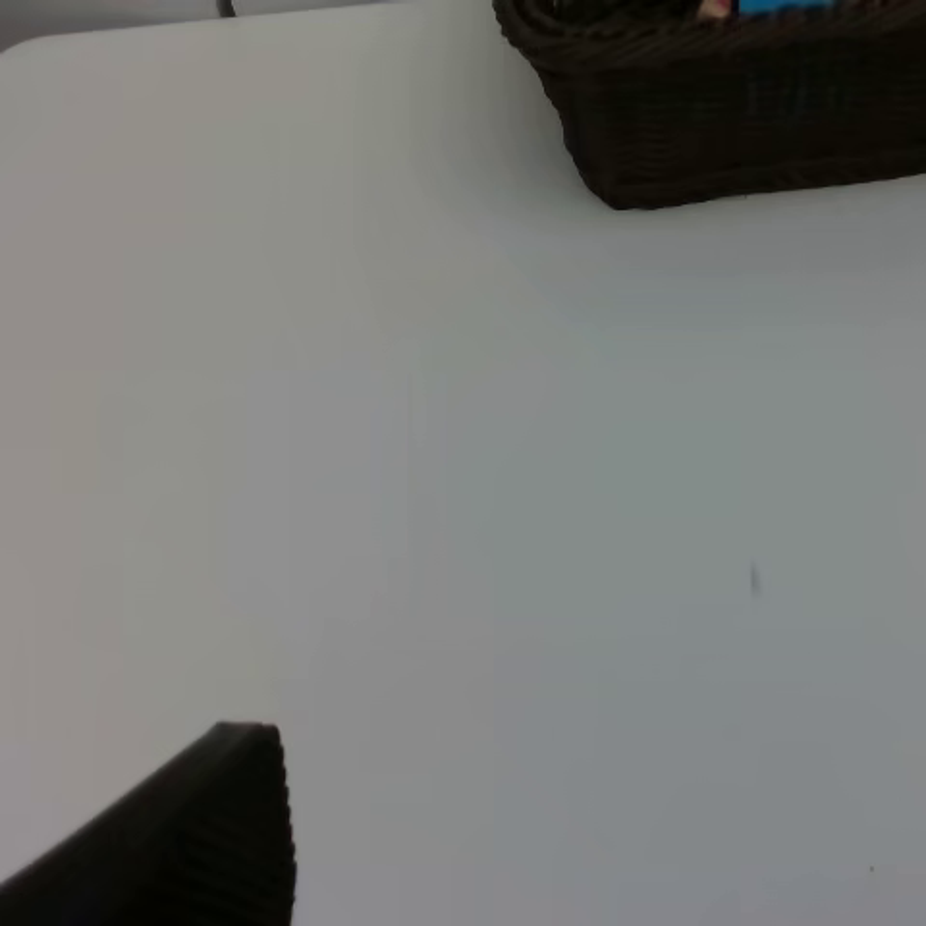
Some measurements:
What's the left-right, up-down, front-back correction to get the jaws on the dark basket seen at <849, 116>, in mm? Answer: right 86 mm; up 22 mm; forward 377 mm
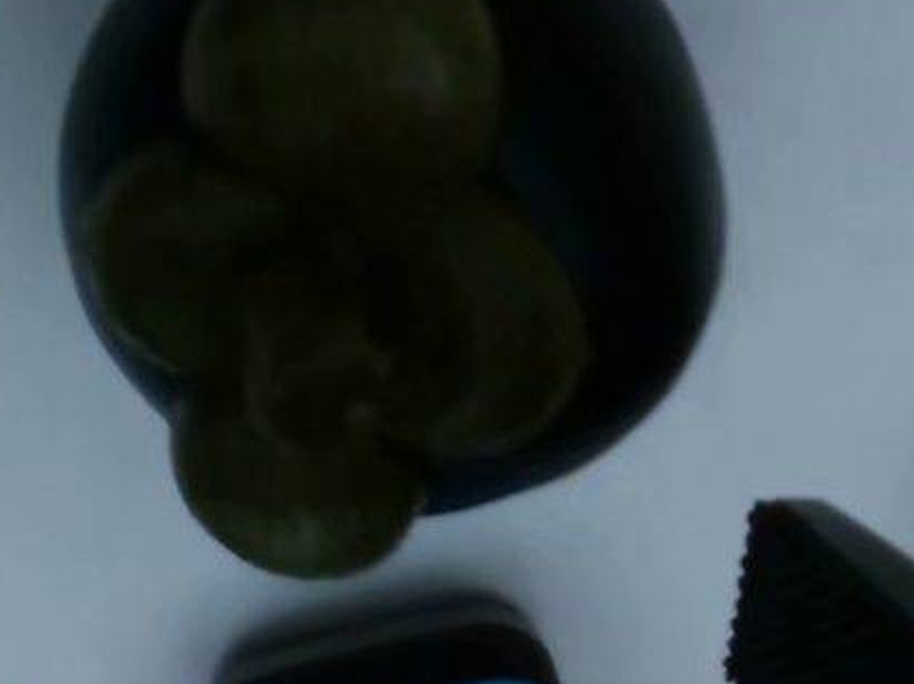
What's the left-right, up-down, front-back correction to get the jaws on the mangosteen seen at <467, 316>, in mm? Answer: right 9 mm; up 32 mm; back 15 mm
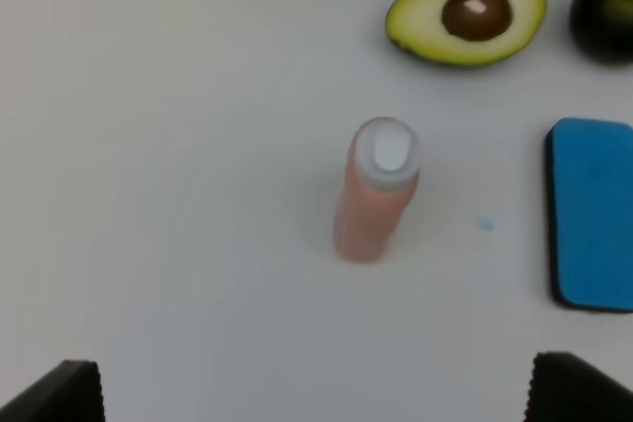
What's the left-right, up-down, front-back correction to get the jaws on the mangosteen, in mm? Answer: right 180 mm; up 40 mm; forward 297 mm
